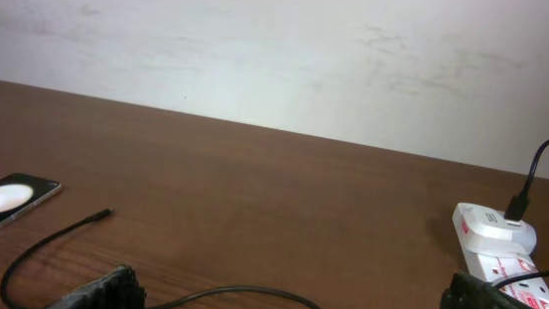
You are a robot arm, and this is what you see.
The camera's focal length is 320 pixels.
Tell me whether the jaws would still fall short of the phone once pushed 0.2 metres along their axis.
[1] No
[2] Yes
[2] Yes
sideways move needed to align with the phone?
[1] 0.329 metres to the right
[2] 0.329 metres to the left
[2] 0.329 metres to the left
